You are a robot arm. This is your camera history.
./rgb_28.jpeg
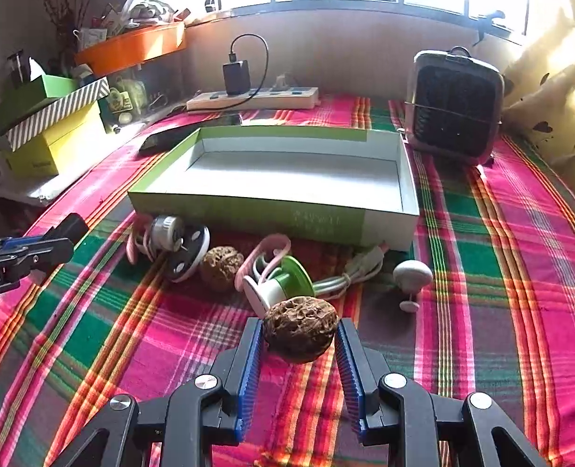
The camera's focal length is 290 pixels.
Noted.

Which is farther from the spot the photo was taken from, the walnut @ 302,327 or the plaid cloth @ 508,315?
the plaid cloth

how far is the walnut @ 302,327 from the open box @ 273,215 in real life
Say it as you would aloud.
twelve centimetres

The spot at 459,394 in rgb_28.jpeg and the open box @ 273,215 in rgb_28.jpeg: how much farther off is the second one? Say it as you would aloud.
nine centimetres

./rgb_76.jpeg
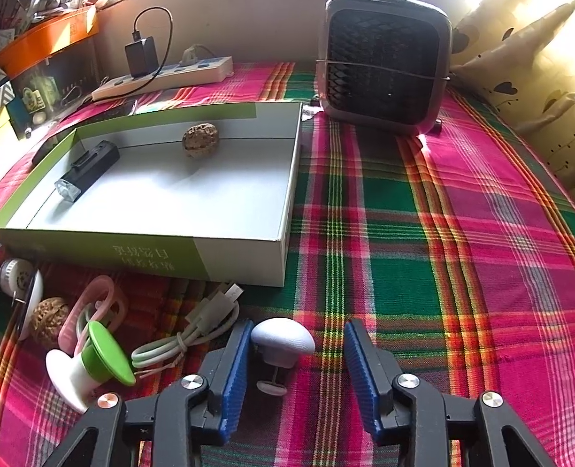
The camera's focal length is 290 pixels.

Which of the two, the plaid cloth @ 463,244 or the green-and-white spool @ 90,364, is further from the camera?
the plaid cloth

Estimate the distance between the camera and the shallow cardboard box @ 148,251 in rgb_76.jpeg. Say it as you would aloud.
thirteen centimetres

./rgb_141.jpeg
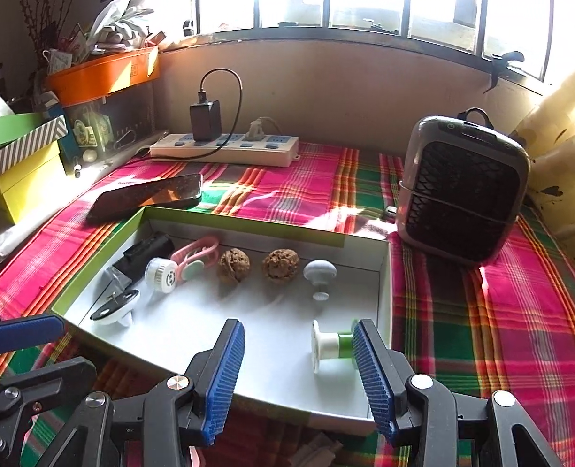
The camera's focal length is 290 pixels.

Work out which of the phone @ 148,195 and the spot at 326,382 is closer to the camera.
the spot at 326,382

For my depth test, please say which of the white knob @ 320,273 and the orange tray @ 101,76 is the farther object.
the orange tray

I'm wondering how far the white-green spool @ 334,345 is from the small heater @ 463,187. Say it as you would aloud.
seventeen centimetres

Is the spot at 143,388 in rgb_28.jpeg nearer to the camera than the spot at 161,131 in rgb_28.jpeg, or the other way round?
the spot at 143,388 in rgb_28.jpeg

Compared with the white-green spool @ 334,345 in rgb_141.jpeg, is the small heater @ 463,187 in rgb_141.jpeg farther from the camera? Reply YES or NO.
YES

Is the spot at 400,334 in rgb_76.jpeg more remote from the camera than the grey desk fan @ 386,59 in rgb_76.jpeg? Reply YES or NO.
NO

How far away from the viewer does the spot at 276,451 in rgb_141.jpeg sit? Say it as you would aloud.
thirteen centimetres

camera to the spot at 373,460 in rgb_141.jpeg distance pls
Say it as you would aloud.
twelve centimetres

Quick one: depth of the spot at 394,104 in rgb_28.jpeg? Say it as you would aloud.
fifty centimetres

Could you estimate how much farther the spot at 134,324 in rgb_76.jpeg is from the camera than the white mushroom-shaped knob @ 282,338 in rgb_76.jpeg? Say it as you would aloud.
three centimetres

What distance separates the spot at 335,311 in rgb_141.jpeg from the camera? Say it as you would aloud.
twenty-one centimetres

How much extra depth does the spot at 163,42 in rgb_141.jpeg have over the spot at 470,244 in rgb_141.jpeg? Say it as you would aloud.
twenty-six centimetres

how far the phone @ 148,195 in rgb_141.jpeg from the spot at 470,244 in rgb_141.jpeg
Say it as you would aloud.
thirty-seven centimetres

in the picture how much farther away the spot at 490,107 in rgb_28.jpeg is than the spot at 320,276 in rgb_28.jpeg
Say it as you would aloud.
five centimetres

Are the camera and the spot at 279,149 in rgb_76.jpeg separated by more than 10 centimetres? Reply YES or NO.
YES

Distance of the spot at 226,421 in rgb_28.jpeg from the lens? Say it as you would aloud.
six centimetres

